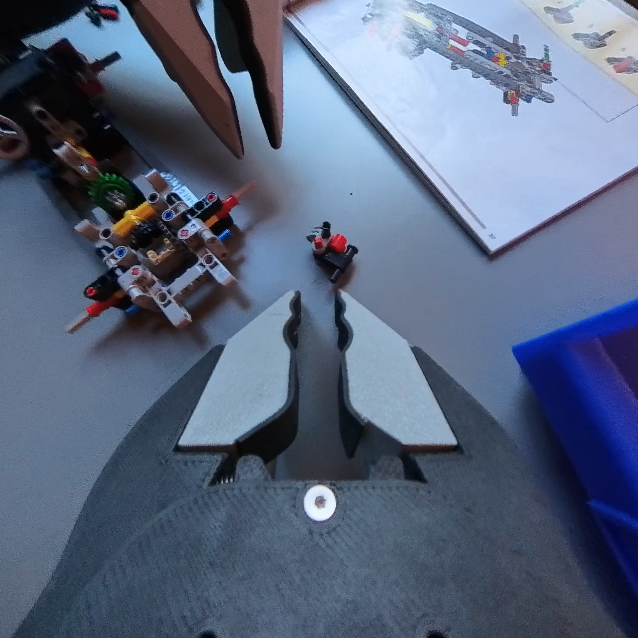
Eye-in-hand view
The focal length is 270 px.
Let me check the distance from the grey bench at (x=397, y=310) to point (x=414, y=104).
roughly 14.9 cm
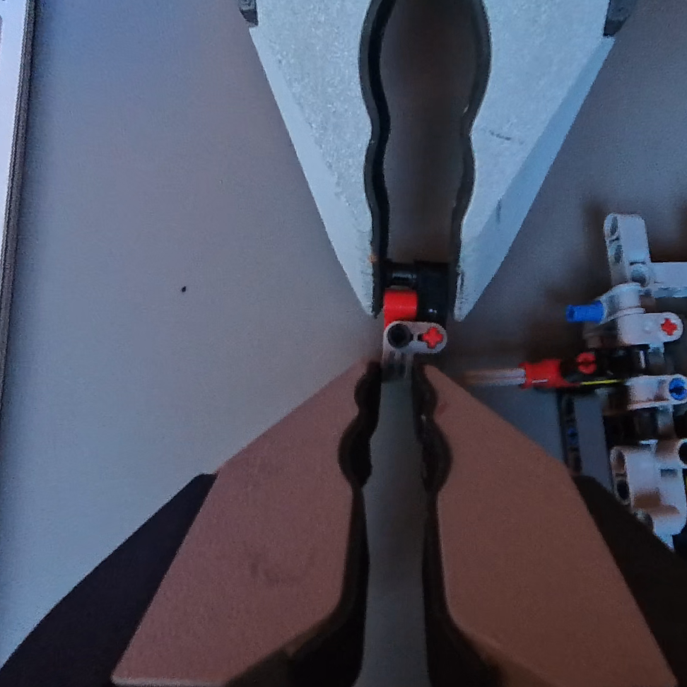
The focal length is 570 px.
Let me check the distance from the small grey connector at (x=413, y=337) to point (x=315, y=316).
roughly 3.2 cm
